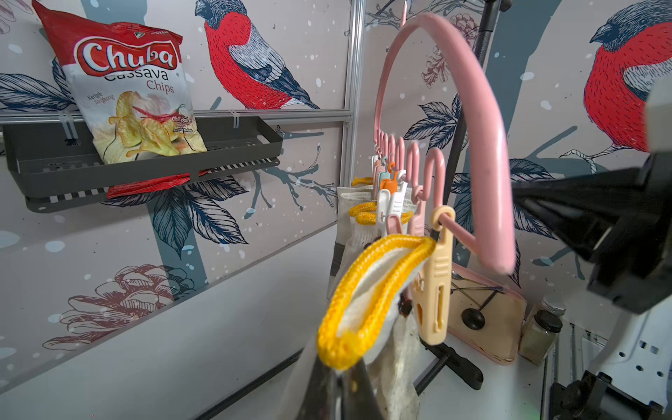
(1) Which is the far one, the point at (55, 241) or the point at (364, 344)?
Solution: The point at (55, 241)
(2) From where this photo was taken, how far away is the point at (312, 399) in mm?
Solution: 63 mm
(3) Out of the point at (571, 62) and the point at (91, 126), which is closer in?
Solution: The point at (91, 126)
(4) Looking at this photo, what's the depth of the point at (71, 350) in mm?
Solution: 496 mm
